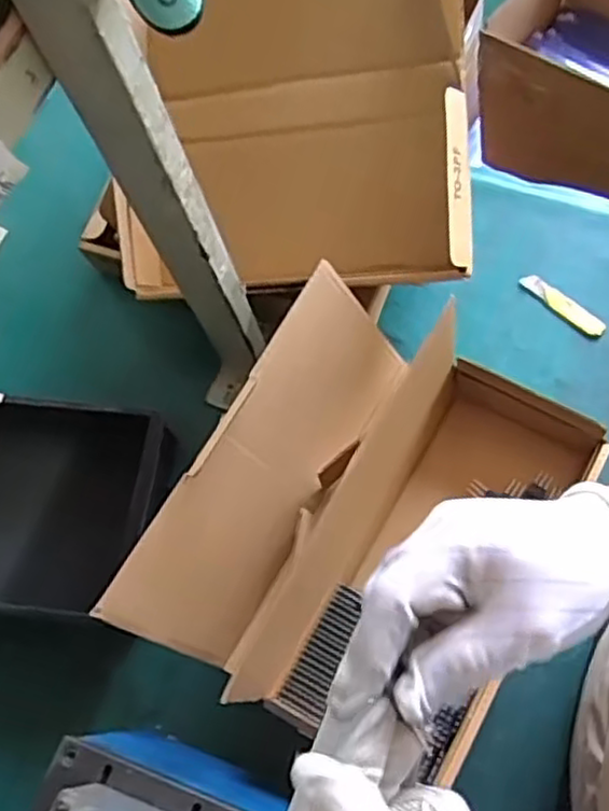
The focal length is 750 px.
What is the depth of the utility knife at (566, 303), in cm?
82.4
